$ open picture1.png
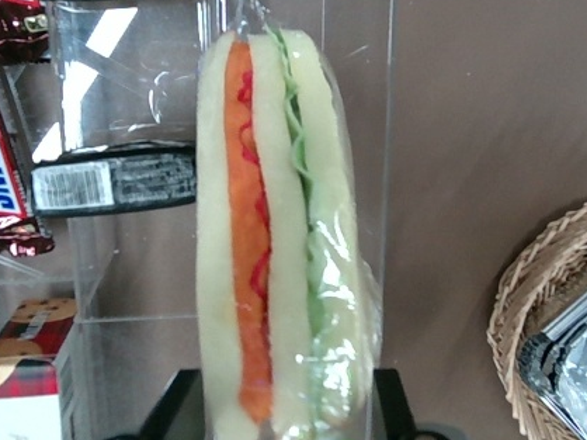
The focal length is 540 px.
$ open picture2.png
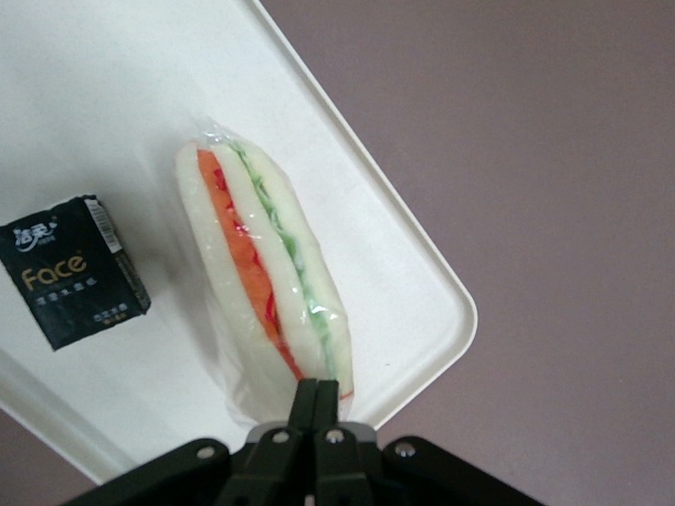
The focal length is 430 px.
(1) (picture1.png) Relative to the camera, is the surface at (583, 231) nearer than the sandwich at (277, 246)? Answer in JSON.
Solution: {"estimate": false}
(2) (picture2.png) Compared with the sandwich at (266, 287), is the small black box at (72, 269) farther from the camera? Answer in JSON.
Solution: {"estimate": true}
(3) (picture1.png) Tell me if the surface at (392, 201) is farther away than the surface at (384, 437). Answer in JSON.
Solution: {"estimate": true}
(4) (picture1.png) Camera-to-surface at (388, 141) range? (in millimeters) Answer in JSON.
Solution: {"estimate_mm": 397}
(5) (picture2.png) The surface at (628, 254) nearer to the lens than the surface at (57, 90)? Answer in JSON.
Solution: {"estimate": false}
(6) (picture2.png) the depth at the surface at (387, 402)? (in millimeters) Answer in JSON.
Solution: {"estimate_mm": 320}
